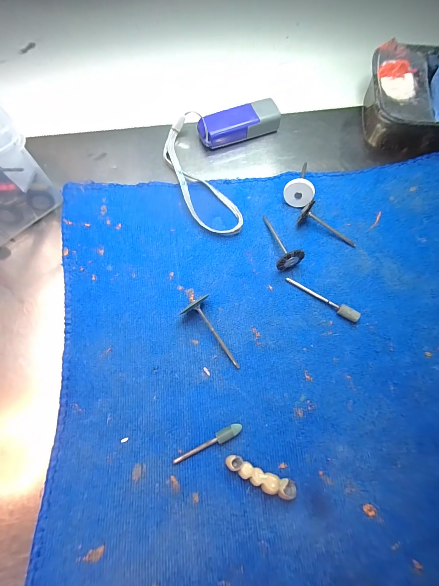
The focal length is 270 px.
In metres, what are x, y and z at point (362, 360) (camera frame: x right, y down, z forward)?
(0.086, 0.040, 0.165)

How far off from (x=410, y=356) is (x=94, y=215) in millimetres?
224

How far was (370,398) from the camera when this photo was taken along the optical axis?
0.521 feet

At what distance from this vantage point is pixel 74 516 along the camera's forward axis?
0.139 meters

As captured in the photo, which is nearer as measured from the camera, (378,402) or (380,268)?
(378,402)

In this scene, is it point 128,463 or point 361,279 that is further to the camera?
point 361,279

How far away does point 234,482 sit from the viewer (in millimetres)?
147

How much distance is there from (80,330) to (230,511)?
132 mm

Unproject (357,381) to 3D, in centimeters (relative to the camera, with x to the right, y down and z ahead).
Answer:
(8.1, 5.2, 16.1)

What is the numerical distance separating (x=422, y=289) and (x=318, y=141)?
13.4 cm

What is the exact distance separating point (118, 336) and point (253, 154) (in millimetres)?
167

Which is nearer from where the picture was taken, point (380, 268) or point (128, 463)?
point (128, 463)

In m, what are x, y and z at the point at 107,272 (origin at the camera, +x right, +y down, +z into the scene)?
(-0.074, -0.014, 0.182)

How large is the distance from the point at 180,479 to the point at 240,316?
95 millimetres

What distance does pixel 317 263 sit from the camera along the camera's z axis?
182 mm

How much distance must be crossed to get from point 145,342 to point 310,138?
198 mm

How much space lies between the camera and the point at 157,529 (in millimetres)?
140

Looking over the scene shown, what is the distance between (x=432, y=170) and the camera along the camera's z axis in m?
0.195

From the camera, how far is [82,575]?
0.427 ft

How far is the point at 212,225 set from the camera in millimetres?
191

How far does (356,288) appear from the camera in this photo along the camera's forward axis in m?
0.178
